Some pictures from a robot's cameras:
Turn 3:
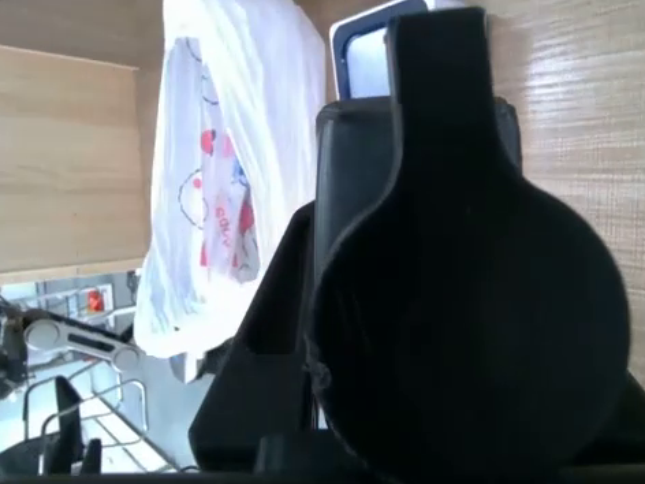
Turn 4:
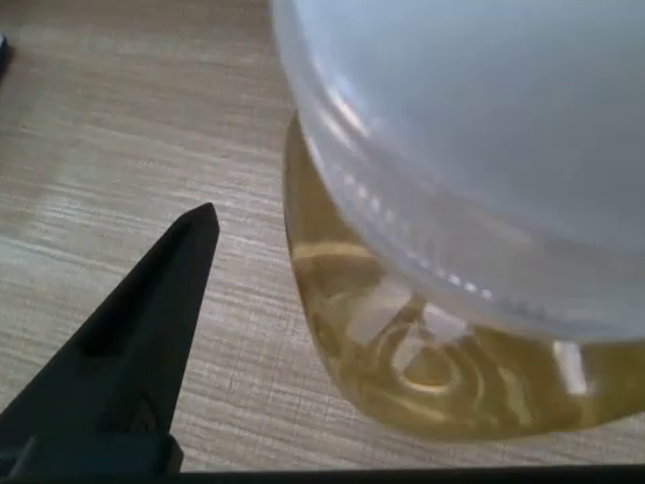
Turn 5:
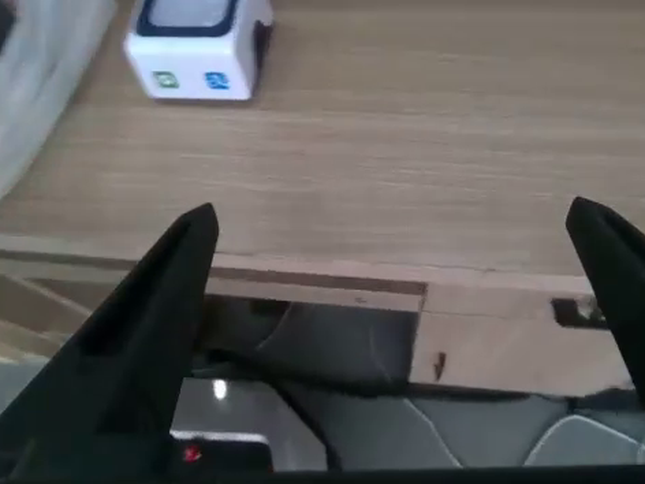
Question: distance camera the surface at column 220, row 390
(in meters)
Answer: 0.849 meters

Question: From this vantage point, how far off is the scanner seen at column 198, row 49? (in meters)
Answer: 0.326 meters

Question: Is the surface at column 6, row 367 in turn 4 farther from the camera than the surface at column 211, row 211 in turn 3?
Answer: no

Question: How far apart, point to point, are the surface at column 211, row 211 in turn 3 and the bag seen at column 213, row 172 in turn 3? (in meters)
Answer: 0.044 meters

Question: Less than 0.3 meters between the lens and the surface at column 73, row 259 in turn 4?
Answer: yes

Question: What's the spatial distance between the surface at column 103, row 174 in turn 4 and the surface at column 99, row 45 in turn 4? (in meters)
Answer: 0.086 meters

